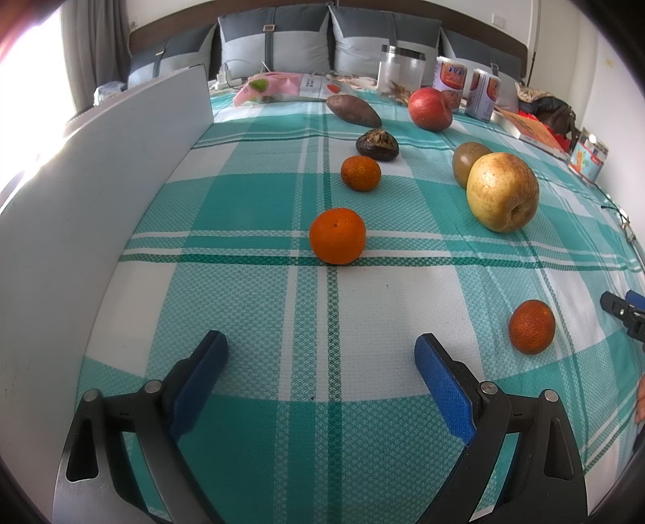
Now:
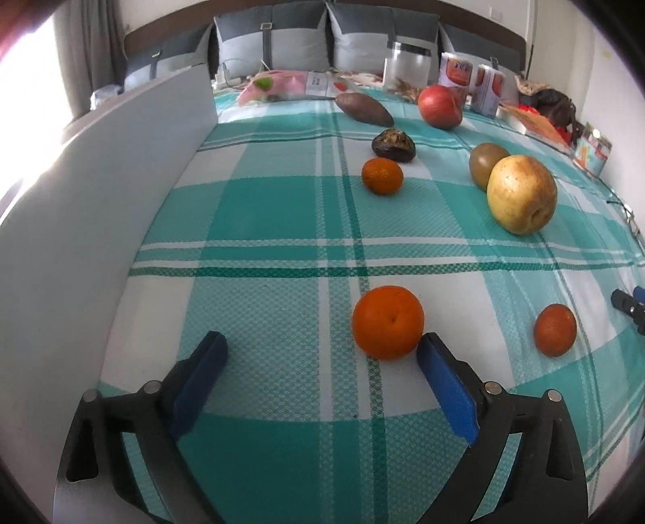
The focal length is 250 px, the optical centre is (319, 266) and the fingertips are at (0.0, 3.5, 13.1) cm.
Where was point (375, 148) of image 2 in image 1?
[358, 147]
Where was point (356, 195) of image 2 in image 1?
[335, 191]
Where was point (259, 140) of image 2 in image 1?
[249, 139]
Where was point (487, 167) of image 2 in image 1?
[467, 165]
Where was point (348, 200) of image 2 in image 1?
[326, 195]
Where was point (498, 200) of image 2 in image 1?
[475, 197]
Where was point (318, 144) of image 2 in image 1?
[305, 144]
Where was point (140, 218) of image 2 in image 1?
[133, 209]
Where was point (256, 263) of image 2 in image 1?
[233, 251]
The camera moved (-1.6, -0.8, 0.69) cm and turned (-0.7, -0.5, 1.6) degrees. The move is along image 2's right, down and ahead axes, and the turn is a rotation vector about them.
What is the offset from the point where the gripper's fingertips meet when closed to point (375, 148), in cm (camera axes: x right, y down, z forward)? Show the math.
In image 1: (358, 147)
Lens distortion: too large to triangulate
Estimated depth ≈ 21.5 cm
Right of the camera ≈ 5.3 cm
Down from the camera ≈ -11.3 cm
Offset = (right, down, depth) − fingertips = (5.3, -11.3, 21.5) − (0.0, 3.5, 13.1) = (5.3, -14.8, 8.4) cm
Between the fingers? no
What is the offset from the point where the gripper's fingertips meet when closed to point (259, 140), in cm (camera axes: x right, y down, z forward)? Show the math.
In image 1: (249, 139)
Lens distortion: too large to triangulate
Estimated depth ≈ 24.8 cm
Right of the camera ≈ -6.8 cm
Down from the camera ≈ -14.1 cm
Offset = (right, down, depth) − fingertips = (-6.8, -14.1, 24.8) − (0.0, 3.5, 13.1) = (-6.8, -17.6, 11.7) cm
Between the fingers? no
